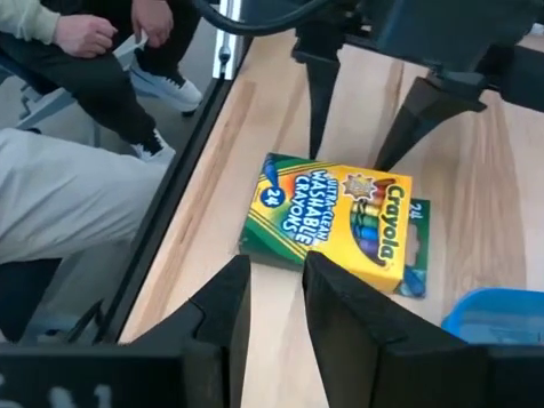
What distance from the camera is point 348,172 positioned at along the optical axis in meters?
0.247

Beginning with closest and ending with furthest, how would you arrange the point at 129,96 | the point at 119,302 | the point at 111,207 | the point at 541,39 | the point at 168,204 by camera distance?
the point at 119,302
the point at 168,204
the point at 541,39
the point at 111,207
the point at 129,96

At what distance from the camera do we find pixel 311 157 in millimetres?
265

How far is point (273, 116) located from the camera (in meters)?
0.311

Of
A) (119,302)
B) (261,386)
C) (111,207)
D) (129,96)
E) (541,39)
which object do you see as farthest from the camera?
(129,96)

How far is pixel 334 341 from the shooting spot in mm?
82

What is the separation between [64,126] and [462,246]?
1335 millimetres

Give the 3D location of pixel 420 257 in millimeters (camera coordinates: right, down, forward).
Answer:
(94, 34, 244)

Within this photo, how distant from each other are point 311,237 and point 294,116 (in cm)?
12.7

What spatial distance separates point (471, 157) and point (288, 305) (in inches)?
6.85

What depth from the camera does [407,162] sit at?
283mm

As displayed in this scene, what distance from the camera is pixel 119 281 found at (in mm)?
242

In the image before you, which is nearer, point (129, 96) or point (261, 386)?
point (261, 386)

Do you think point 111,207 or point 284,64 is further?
point 111,207

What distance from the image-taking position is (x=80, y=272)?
0.942m

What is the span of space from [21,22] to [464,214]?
34.04 inches

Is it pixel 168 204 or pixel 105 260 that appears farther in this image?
pixel 105 260

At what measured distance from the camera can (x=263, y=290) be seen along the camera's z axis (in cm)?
23.8

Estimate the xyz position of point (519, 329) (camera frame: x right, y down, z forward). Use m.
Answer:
(0.138, 0.070, 0.217)

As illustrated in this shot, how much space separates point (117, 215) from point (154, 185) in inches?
3.01

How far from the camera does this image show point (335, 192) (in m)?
0.239

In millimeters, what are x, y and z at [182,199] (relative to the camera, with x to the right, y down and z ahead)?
(-67, -3, 274)
